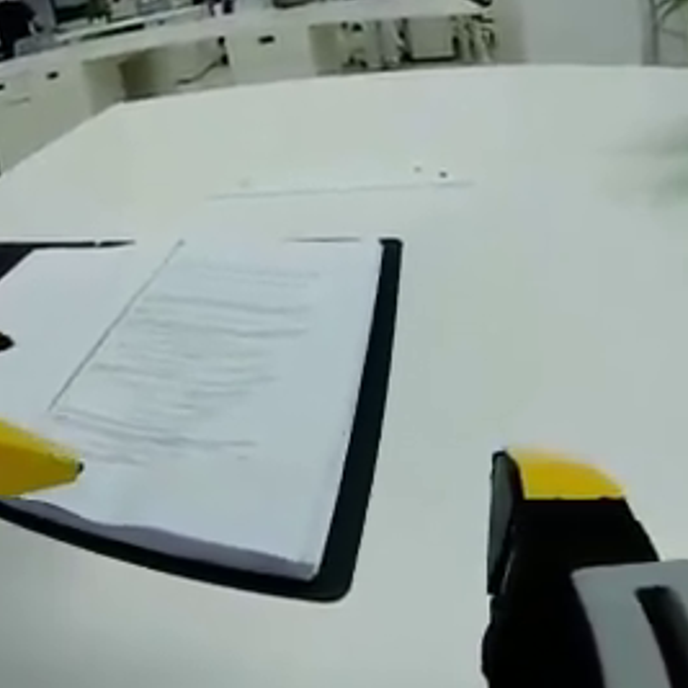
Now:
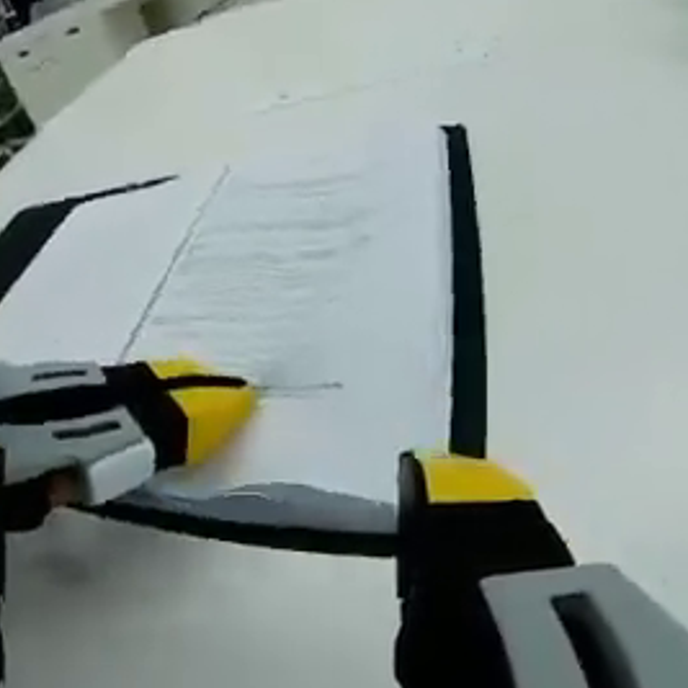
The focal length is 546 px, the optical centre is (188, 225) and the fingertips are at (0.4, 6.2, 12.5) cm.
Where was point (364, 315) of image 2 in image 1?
[279, 397]
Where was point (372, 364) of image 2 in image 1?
[279, 441]
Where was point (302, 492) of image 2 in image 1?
[203, 536]
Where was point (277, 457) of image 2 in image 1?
[181, 504]
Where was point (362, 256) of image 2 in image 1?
[287, 344]
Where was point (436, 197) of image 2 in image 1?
[363, 303]
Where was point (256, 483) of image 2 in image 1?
[162, 521]
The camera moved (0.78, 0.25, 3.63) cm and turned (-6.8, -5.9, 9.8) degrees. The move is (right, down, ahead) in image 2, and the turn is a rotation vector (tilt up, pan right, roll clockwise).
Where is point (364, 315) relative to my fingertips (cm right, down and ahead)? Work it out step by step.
Same point in image 1: (279, 397)
Lens distortion: small
Corrected for the turn = (279, 397) rotated by (6.8, 5.9, -9.8) degrees = (357, 309)
Shift in x = 357 - 364 = -7 px, too small to triangulate
Estimated depth ≈ 26.0 cm
Right of the camera ≈ 8.8 cm
Down from the camera ≈ 4.5 cm
Offset = (right, down, depth) - fingertips = (8.8, 4.5, 26.0) - (0.4, 6.2, 12.5) = (8.4, -1.7, 13.5) cm
Would the fingertips close on that exact spot? no
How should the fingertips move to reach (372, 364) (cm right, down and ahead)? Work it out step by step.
Same point in image 1: (279, 441)
Lens distortion: too large to triangulate
Estimated depth ≈ 23.2 cm
Right of the camera ≈ 8.3 cm
Down from the camera ≈ 6.3 cm
Offset = (right, down, depth) - fingertips = (8.3, 6.3, 23.2) - (0.4, 6.2, 12.5) = (7.9, 0.1, 10.7) cm
Would the fingertips close on that exact spot? no
